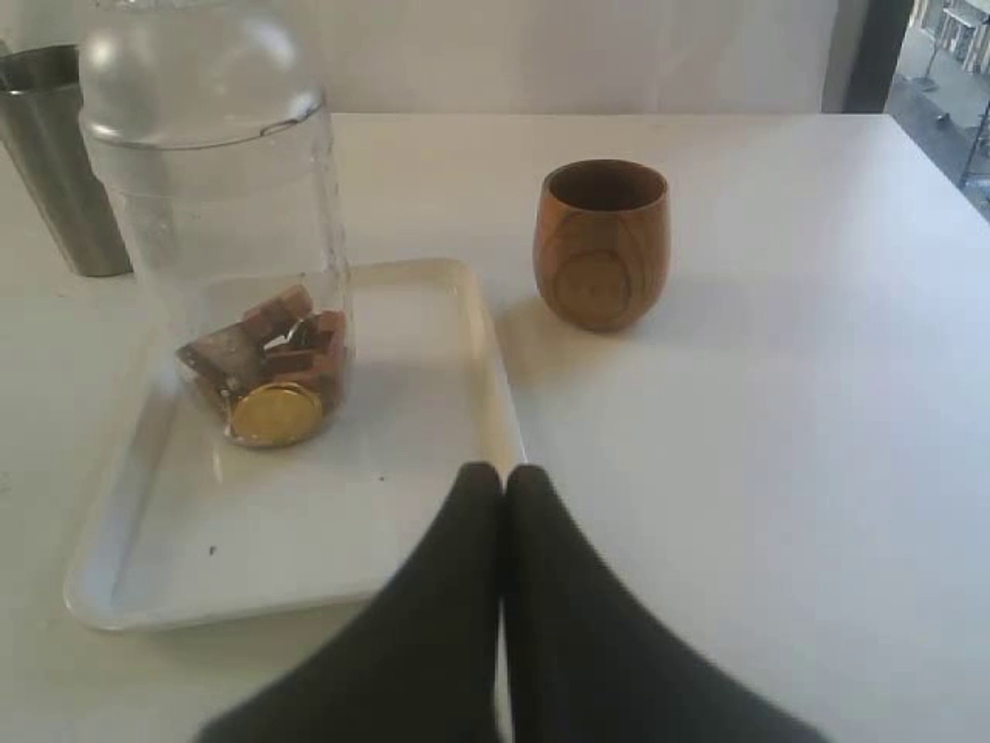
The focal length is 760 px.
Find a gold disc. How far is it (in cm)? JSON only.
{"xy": [280, 414], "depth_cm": 35.5}
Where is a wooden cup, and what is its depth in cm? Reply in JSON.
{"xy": [604, 223], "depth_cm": 40.4}
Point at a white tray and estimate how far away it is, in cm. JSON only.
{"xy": [208, 530], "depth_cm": 33.5}
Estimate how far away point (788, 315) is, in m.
0.462
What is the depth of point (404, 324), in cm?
45.9
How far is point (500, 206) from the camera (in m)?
0.593
